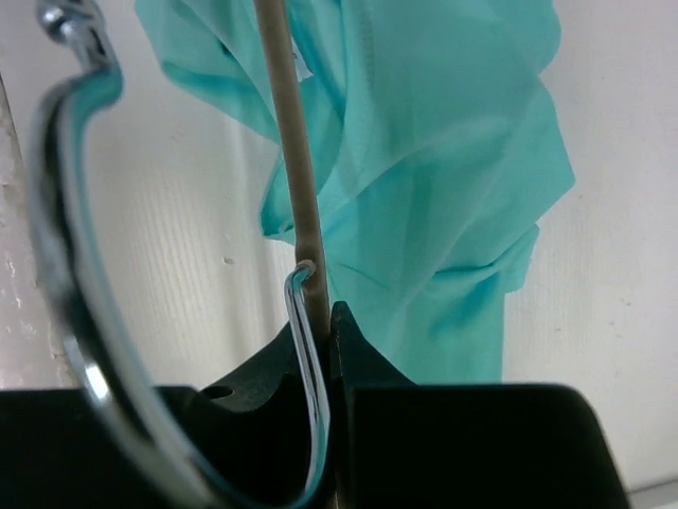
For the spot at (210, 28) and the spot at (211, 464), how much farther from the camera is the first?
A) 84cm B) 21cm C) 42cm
B
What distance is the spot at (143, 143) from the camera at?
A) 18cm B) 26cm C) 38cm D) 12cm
B
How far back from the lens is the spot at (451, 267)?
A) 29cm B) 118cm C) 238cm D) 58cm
A
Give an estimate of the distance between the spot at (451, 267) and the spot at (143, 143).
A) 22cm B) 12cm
A
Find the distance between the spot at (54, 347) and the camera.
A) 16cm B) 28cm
B
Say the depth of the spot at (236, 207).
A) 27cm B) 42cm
A
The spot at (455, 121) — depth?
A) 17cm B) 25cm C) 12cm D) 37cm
B
